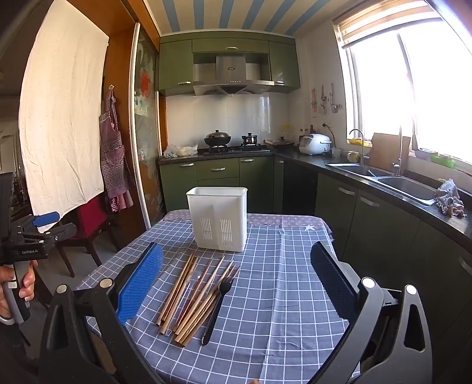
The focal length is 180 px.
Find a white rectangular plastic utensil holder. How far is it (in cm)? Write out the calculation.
Location: (218, 219)
Endpoints: (216, 249), (217, 186)
Size in the image = sqrt((217 - 216)^2 + (249 - 186)^2) = 63 px
Physical size: about 16.7 cm
Depth = focal length * physical size / size in the image = 180 * 16.7 / 63 = 47.7 cm
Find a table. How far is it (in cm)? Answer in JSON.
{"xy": [280, 295], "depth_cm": 31.1}
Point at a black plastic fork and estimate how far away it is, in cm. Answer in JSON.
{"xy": [217, 310], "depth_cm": 28.4}
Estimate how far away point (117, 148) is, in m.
1.171
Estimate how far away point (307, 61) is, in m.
1.686
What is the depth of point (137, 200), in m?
1.375
